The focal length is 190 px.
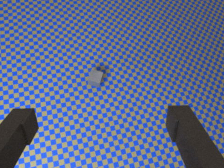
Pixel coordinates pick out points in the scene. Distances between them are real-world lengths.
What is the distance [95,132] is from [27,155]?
123 mm

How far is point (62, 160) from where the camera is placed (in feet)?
1.12

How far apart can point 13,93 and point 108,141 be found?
8.16 inches

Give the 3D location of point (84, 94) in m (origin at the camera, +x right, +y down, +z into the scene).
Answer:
(-0.057, 0.022, 0.390)

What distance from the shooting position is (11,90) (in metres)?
0.38

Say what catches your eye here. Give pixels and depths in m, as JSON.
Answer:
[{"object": "block", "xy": [95, 78], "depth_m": 0.379}]

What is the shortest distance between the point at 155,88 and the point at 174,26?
18.4cm

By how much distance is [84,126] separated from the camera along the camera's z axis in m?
0.37

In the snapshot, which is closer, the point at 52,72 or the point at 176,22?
the point at 52,72

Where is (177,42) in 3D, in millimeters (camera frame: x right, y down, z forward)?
(162, -103, 466)

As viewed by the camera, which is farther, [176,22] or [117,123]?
[176,22]

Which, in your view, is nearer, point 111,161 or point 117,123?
point 111,161

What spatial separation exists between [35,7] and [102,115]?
301 mm

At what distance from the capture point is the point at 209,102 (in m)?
0.42

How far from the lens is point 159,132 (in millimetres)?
379

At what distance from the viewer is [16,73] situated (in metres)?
0.39

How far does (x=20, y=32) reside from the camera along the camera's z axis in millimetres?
424

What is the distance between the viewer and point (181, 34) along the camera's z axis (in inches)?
18.78
